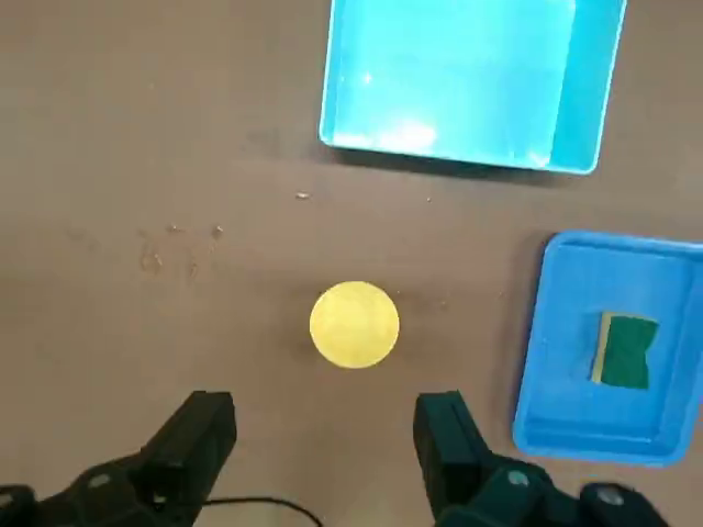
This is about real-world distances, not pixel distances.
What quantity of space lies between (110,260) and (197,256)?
12.4 cm

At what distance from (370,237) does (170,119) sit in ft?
1.03

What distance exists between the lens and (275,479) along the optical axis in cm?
65.3

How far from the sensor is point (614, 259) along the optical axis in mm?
608

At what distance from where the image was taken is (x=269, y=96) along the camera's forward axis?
567 millimetres

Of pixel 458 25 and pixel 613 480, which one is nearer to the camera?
pixel 458 25

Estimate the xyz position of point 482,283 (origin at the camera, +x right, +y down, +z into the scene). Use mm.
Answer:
(184, 23, 612)

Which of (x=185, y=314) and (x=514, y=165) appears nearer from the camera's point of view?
(x=514, y=165)

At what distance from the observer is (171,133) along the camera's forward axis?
57.2 cm

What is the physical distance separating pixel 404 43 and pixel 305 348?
0.44 meters

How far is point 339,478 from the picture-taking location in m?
0.65

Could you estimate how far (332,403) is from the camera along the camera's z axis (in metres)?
0.64

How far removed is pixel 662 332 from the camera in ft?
2.05

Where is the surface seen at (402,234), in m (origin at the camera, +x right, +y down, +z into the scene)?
(0.067, -0.047, 0.599)

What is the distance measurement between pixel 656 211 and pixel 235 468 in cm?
72.7

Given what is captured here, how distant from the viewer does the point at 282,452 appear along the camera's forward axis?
0.65 meters

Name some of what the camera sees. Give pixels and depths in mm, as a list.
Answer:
- brown counter (132, 320): 610 mm

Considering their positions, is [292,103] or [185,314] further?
[185,314]
